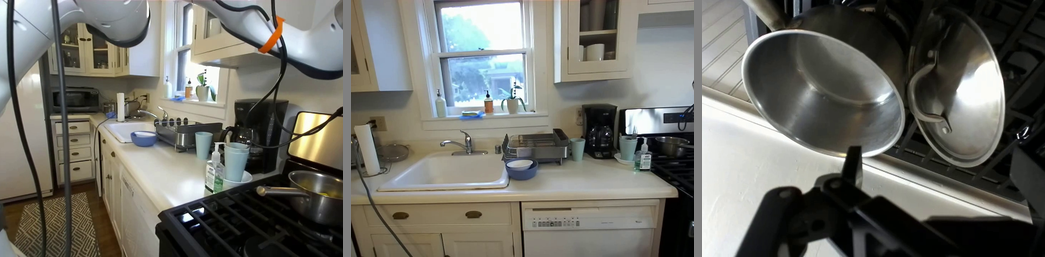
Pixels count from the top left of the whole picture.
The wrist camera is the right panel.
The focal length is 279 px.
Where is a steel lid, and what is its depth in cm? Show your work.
Location: (963, 97)
Edge pixels: (910, 75), (1005, 99)
Size in pixels = √((1005 - 910)² + (99 - 75)²) = 98 px
Physical size ≈ 10.7 cm
Depth = focal length × physical size / size in pixels = 279 × 10.7 / 98 = 30.5 cm
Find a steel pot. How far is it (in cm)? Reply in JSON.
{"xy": [822, 82], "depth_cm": 42.2}
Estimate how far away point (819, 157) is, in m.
0.578
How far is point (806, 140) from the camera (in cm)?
38.7
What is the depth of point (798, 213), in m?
0.101
